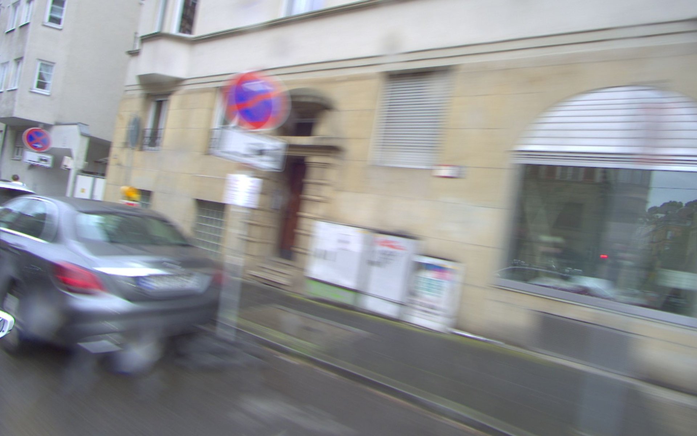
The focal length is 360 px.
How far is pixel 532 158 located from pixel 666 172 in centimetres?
156

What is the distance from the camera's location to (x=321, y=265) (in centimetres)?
671

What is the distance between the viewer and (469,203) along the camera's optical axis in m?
5.79

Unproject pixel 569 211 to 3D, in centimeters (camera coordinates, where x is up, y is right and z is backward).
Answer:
(24, 332, -542)

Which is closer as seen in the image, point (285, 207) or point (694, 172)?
point (694, 172)

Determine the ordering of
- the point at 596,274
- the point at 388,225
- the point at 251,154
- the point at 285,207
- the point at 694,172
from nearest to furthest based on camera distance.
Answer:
the point at 251,154 < the point at 694,172 < the point at 596,274 < the point at 388,225 < the point at 285,207

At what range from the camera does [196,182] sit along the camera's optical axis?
9.51 meters

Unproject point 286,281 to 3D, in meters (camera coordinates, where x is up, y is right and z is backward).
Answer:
(-1.09, -1.34, -7.58)

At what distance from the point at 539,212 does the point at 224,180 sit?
702 cm

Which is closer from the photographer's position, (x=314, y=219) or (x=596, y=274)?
(x=596, y=274)

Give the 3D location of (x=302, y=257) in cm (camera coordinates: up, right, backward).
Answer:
(-58, -97, -728)

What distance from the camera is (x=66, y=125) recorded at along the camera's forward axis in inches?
562

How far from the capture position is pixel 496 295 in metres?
5.49

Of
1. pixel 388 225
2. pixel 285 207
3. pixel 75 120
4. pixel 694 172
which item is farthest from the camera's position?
pixel 75 120

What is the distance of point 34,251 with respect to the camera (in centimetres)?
323

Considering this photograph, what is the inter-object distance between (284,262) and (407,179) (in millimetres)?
3485

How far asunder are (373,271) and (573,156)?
3426 mm

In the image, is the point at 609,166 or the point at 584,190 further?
the point at 584,190

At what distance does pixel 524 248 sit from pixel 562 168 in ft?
4.14

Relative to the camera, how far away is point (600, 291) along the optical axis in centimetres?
493

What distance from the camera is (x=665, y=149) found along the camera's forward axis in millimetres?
3424

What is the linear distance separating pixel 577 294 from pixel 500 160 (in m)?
2.16

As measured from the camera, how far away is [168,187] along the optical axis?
10184 millimetres
